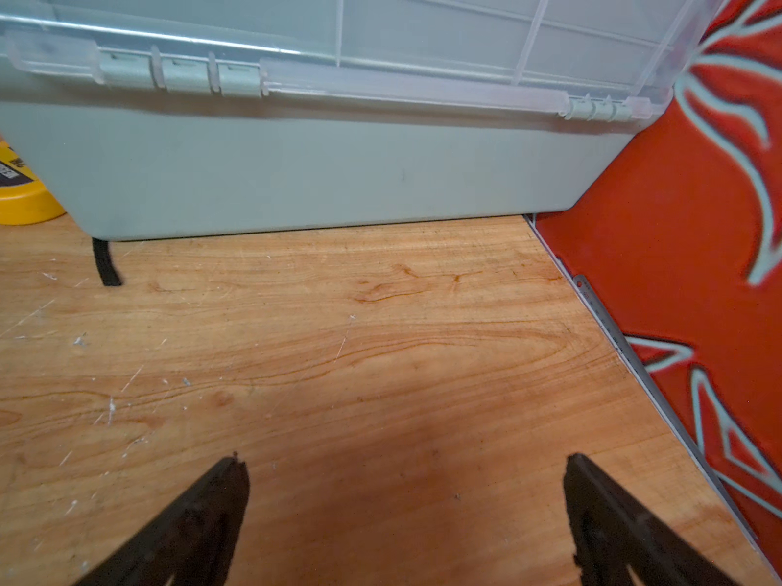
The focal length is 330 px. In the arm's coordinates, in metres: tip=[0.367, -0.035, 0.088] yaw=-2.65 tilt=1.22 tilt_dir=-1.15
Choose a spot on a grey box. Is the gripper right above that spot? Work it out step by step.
Grey box: pixel (298, 168)
Going straight down, the gripper lands at: (371, 524)
Offset right in the image ≈ -0.065 m
Offset up in the image ≈ 0.158 m
Image right, in the arm's axes = (cos(yaw), sin(yaw)) = (cos(-2.65), sin(-2.65)) = (-0.882, -0.472)
Image up, in the arm's axes = (-sin(yaw), cos(yaw)) = (0.472, -0.882)
Move = offset right × image right + offset up × image up = -0.065 × (-0.882, -0.472) + 0.158 × (0.472, -0.882) = (0.132, -0.109) m
Goal = tip + move = (0.367, -0.035) + (0.132, -0.109) = (0.499, -0.144) m
Distance to move = √(0.132² + (-0.109)²) = 0.171 m
Lined up (within 0.02 m)? 0.171 ≥ 0.02, so no
